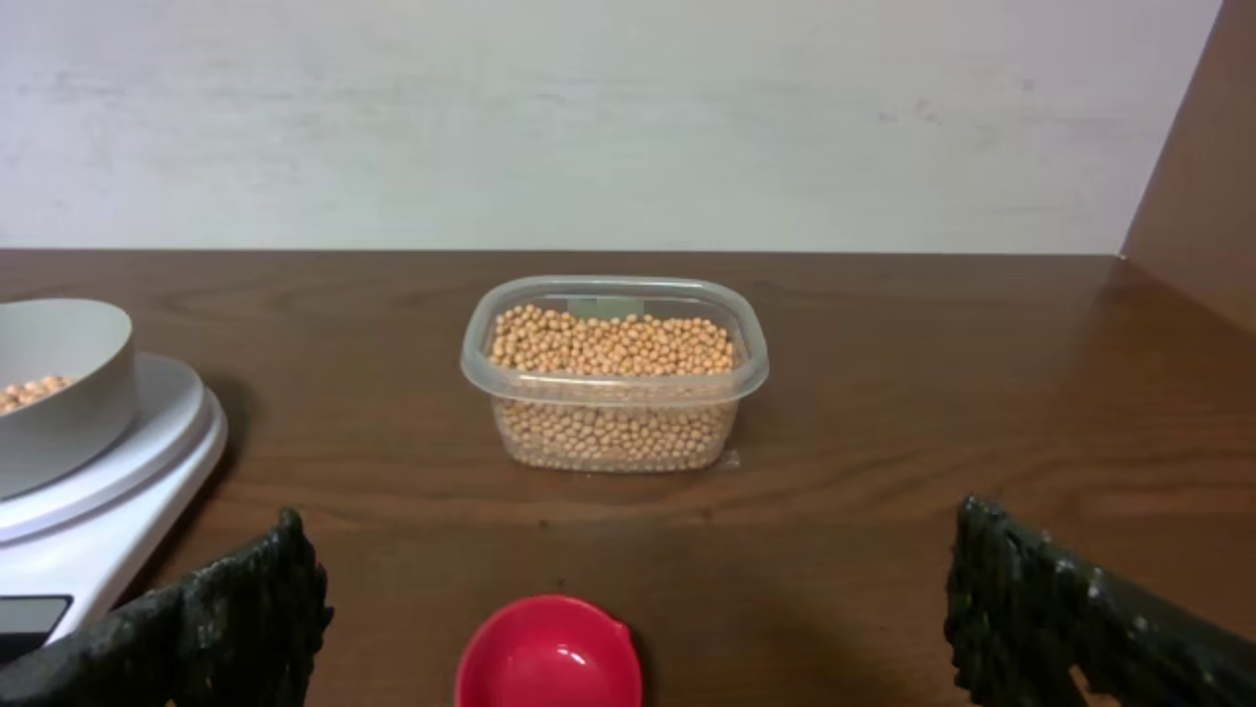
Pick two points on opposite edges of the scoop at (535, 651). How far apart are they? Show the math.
True size: about 6.0 cm
Edge pixels: (466, 651), (634, 651)
Size in pixels = 634 - 466 = 168 px
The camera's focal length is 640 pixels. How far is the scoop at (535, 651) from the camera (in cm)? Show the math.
Depth = focal length * true size / size in pixels = 640 * 6.0 / 168 = 22.9 cm
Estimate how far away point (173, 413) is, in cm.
32.9
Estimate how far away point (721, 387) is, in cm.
30.7
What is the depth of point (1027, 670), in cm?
7.2
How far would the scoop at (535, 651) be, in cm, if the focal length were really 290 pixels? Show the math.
Depth = focal length * true size / size in pixels = 290 * 6.0 / 168 = 10.4 cm
